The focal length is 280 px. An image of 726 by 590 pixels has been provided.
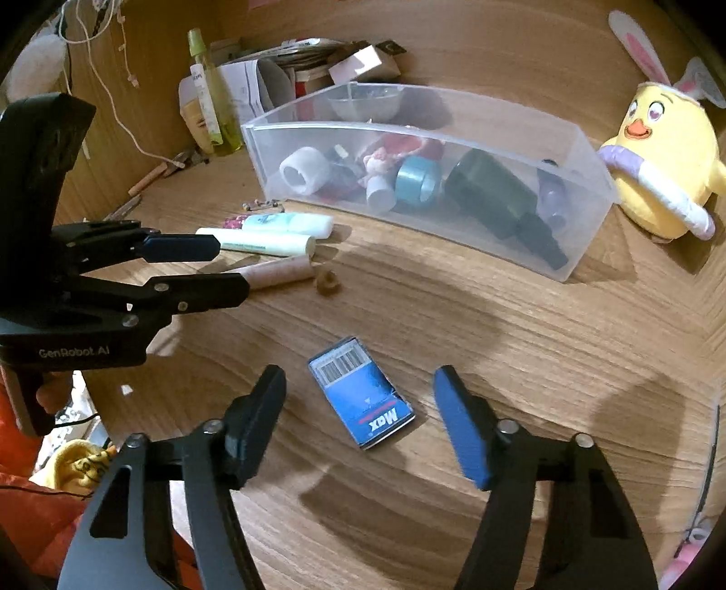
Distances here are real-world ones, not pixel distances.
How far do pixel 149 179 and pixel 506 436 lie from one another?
0.543 metres

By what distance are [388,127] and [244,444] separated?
16.1 cm

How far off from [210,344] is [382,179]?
0.148 metres

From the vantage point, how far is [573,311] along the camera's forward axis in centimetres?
13.6

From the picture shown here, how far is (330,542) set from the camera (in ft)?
0.273

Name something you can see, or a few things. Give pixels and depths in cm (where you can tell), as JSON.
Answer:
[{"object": "bin", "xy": [586, 150]}, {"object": "blue Max box", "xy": [361, 393], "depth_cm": 11.7}]

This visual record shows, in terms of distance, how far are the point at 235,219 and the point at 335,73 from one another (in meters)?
0.248

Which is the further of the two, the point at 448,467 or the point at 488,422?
the point at 448,467

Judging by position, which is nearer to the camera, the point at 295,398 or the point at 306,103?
the point at 295,398

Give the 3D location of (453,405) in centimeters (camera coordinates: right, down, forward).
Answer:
(3.4, 3.7, 9.0)

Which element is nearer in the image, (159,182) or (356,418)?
(356,418)

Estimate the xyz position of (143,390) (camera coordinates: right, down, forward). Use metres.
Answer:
(-0.135, 0.056, 0.132)

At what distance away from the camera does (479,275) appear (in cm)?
16.1

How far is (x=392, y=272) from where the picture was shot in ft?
0.554

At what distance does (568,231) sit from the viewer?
0.122 meters

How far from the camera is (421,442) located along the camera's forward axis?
0.353 feet

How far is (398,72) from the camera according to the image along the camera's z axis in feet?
0.961

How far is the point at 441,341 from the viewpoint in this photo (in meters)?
0.137
